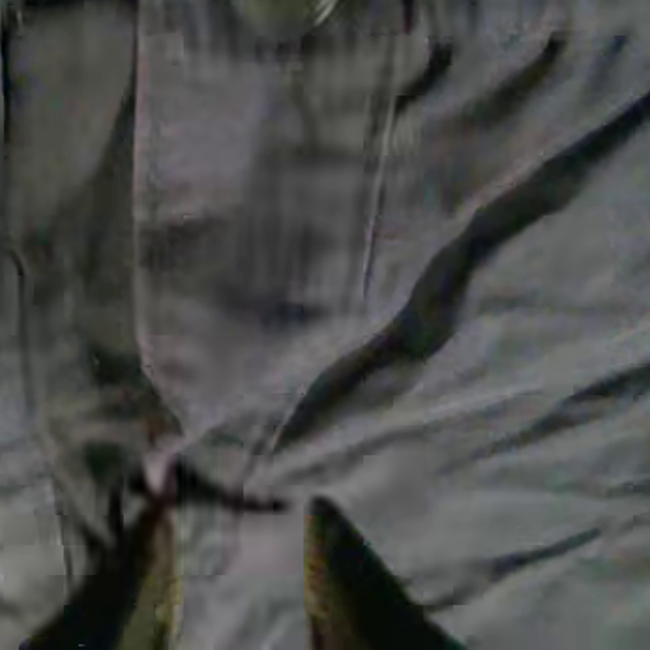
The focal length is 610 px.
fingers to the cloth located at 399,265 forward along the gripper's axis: 5 cm
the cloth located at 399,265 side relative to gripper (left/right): Right
